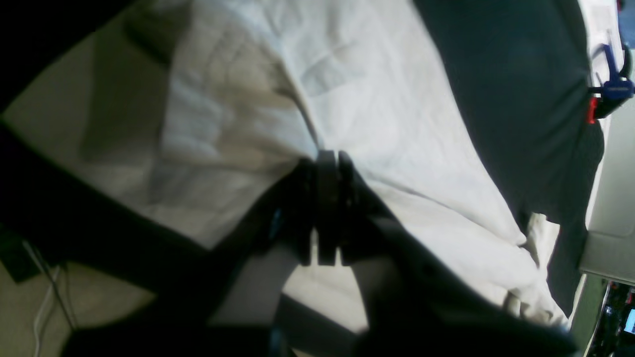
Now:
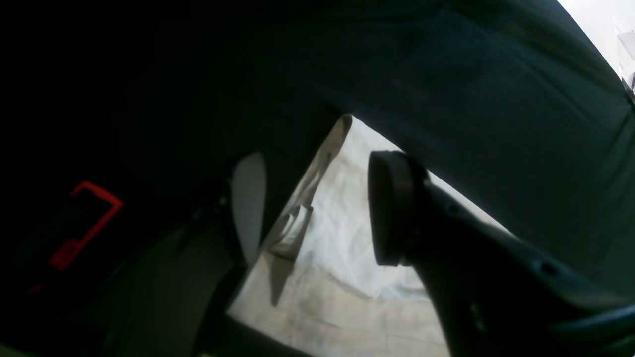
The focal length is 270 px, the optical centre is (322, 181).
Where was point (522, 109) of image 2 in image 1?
[520, 20]
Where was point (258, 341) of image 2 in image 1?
[79, 197]
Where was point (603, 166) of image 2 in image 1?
[554, 118]
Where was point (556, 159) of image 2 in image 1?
[528, 92]
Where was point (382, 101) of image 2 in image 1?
out of view
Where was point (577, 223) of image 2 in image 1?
[523, 163]
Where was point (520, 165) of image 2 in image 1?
[502, 81]
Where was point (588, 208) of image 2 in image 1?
[534, 152]
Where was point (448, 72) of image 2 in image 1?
out of view
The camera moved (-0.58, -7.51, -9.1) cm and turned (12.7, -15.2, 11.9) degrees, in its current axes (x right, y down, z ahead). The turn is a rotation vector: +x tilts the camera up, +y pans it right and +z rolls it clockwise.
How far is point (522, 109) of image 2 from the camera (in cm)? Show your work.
In image 1: (520, 20)
Lens distortion: small
Without the rotation = (520, 20) rotated by (-12.7, 15.2, -11.9) degrees = (579, 18)
Parallax in y = 18 - 109 = -91 px
Pixels from centre = 18 - 181 = -163 px
Depth = (focal length · move down - pixels from centre · move ahead) / parallax = (270 · (-7.51) - (-163) · (-9.1)) / (-91) = (-2027.7 - 1483.3) / (-91) = -3511 / (-91) = 38.6 cm
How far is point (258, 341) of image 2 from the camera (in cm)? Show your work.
In image 1: (79, 197)
Lens distortion: small
Without the rotation = (79, 197) rotated by (-12.7, 15.2, -11.9) degrees = (190, 288)
Parallax in x = 190 - 258 = -68 px
Pixels from centre = 190 - 322 = -132 px
Depth = (focal length · move right - pixels from centre · move ahead) / parallax = (270 · (-0.58) - (-132) · (-9.1)) / (-68) = (-156.6 - 1201.2) / (-68) = -1357.8 / (-68) = 20.0 cm
